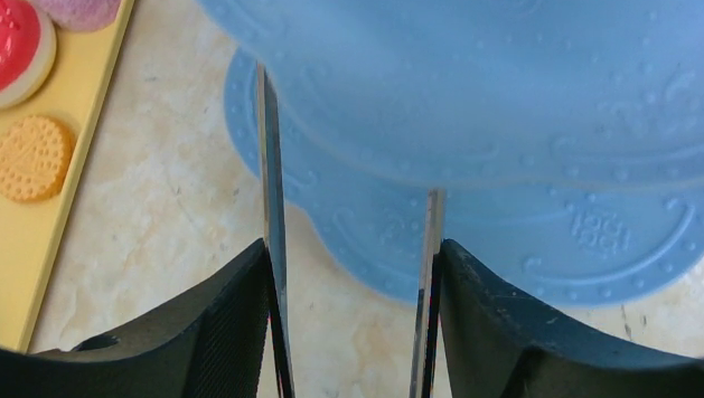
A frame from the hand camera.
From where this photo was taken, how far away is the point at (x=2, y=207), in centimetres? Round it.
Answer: 27 cm
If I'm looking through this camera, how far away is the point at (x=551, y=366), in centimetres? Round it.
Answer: 6 cm
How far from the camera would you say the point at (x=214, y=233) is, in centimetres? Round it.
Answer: 25 cm
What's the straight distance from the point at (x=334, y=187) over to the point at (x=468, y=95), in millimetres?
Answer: 114 mm
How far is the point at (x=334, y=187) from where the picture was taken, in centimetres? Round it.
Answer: 23 cm
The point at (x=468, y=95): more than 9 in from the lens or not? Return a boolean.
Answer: false
